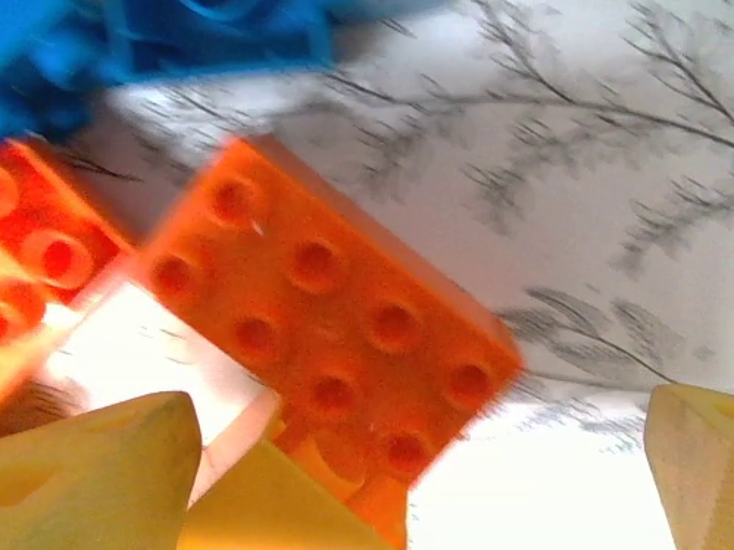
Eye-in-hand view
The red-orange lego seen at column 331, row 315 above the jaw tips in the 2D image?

yes

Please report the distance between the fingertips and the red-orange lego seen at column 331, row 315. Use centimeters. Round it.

2 cm

